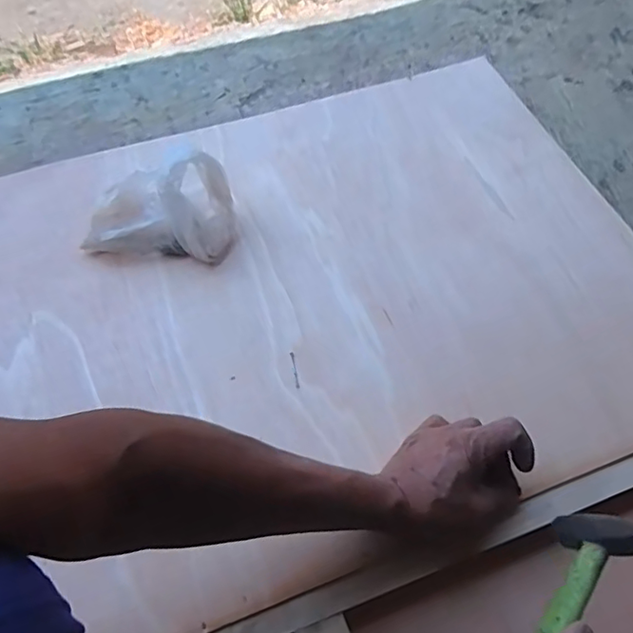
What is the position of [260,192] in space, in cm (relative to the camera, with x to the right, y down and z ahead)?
(-6.5, -14.1, 65.5)

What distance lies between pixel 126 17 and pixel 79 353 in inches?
35.28

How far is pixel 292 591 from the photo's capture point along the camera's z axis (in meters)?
0.45

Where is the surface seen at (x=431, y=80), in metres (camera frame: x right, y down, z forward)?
(0.150, -0.310, 0.776)

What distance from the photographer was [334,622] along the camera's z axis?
0.44 meters

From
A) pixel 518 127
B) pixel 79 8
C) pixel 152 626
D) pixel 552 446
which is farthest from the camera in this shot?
pixel 79 8

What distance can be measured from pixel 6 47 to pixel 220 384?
94.5cm

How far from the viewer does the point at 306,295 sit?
0.60 metres

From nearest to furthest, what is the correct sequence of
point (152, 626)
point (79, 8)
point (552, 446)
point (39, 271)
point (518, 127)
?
point (152, 626)
point (552, 446)
point (39, 271)
point (518, 127)
point (79, 8)

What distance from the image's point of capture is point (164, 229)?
0.60 m

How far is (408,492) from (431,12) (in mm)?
908

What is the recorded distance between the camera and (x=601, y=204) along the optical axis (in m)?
0.69

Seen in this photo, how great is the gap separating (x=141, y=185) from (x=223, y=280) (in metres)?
0.14

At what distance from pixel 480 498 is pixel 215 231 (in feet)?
1.23

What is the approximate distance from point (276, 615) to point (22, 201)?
515 millimetres

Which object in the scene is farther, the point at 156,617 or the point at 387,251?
the point at 387,251

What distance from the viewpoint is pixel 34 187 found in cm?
63.9

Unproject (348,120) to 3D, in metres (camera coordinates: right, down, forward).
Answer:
(0.038, -0.247, 0.735)

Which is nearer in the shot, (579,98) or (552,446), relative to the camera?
(552,446)

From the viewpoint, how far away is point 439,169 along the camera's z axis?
0.70 meters

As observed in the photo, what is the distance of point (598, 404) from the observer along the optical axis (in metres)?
0.55

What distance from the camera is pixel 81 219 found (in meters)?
0.61
